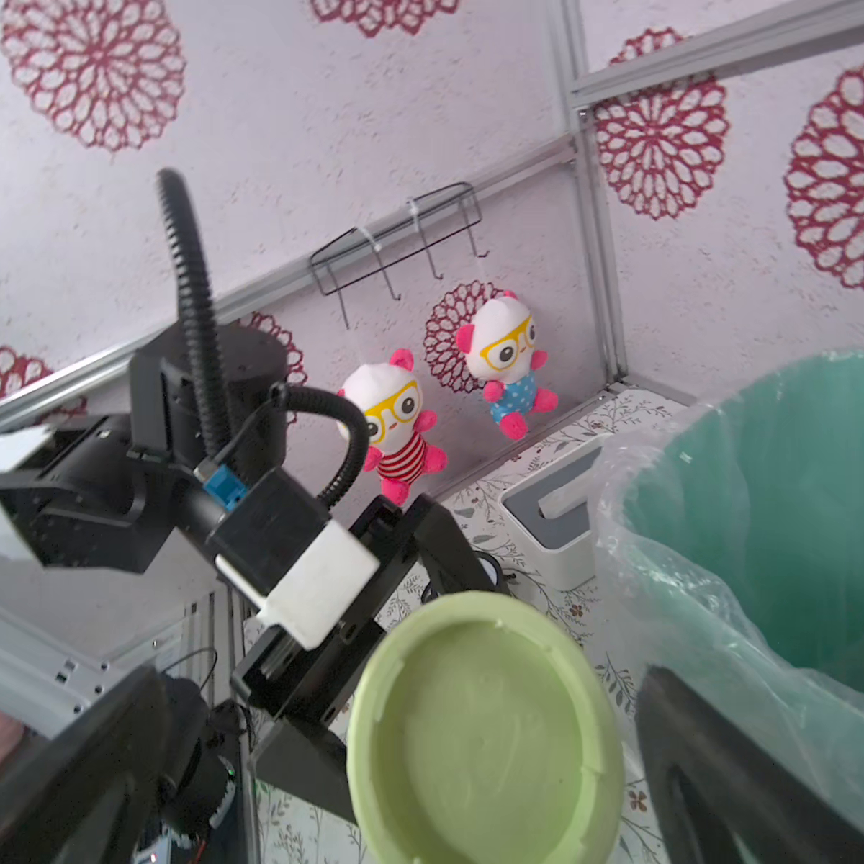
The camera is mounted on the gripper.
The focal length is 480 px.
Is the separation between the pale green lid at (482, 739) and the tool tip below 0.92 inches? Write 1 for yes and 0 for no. 0
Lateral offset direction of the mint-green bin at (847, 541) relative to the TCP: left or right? Easy: right.
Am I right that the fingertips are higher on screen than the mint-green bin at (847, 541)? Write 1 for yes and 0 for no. 0.
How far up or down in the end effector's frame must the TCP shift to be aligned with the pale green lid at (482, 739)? You'd move 4.9 centimetres down.
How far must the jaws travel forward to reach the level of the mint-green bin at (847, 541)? Looks like 19.7 centimetres.
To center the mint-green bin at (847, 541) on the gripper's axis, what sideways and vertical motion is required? Move 29.7 centimetres right and 12.4 centimetres down.
